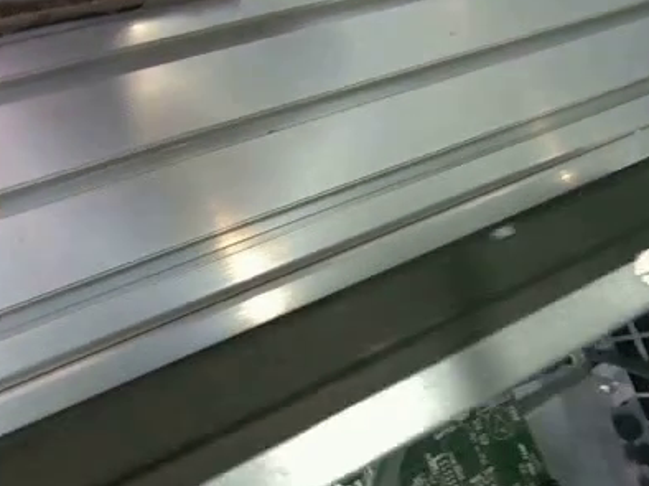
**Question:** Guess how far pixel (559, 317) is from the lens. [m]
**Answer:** 0.083 m

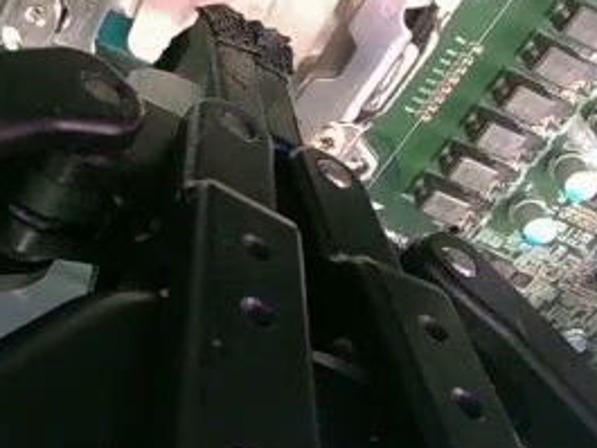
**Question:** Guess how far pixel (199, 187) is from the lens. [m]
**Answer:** 0.098 m

